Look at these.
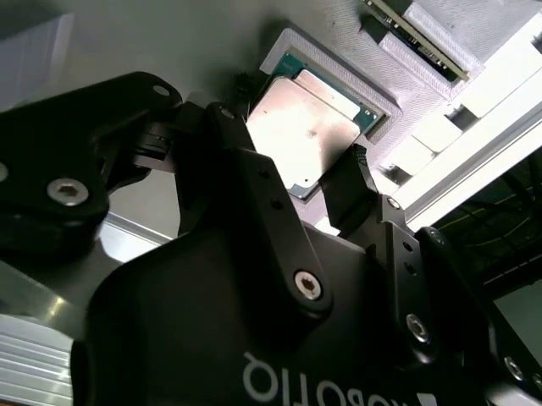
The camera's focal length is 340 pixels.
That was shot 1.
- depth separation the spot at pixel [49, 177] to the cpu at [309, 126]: 76mm
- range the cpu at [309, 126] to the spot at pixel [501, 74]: 87mm
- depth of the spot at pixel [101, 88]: 95mm
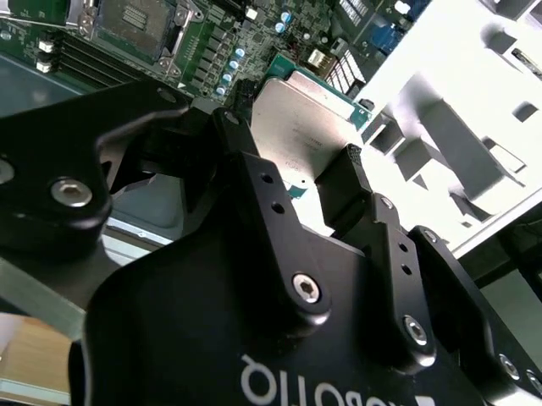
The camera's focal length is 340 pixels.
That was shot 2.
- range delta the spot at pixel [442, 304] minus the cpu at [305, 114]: -35mm
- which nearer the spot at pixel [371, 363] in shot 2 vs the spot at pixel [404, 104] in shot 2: the spot at pixel [371, 363] in shot 2
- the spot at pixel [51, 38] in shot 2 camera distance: 288mm
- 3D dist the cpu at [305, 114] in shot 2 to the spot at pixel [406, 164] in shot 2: 264mm
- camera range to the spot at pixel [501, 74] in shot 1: 143mm
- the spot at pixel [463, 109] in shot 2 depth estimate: 349mm
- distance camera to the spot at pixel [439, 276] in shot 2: 115mm
